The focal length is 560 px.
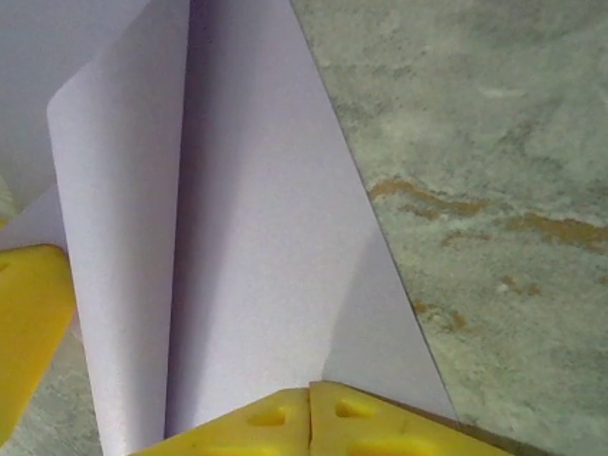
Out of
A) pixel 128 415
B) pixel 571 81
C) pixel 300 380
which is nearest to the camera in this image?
pixel 571 81

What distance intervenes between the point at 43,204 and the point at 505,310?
0.096 m

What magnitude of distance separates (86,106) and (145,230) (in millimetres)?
22

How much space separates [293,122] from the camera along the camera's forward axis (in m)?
0.075

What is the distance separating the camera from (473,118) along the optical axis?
0.197 feet

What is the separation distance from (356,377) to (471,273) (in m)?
0.029

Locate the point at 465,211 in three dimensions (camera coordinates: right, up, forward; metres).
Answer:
(0.019, 0.002, 0.065)

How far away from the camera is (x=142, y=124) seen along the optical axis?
0.275ft

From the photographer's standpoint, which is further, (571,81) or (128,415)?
(128,415)

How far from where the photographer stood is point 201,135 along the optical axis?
86 millimetres

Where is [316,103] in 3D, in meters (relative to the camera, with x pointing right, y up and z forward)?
(0.002, 0.016, 0.072)

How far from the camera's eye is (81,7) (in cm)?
9.3

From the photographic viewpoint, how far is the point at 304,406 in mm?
84

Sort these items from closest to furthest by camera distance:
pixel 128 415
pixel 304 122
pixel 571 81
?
pixel 571 81 < pixel 304 122 < pixel 128 415

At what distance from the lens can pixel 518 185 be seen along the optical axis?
60 millimetres

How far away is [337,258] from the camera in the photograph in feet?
0.261

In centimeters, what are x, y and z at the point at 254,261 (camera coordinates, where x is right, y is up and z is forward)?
(-0.8, -0.5, 9.0)

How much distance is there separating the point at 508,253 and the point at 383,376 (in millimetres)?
30

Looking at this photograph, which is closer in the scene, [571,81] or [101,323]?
[571,81]

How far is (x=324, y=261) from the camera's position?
8.1 centimetres

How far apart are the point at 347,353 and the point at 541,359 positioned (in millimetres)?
29

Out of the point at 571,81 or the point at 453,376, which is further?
the point at 453,376

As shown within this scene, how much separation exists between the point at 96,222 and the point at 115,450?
60 mm
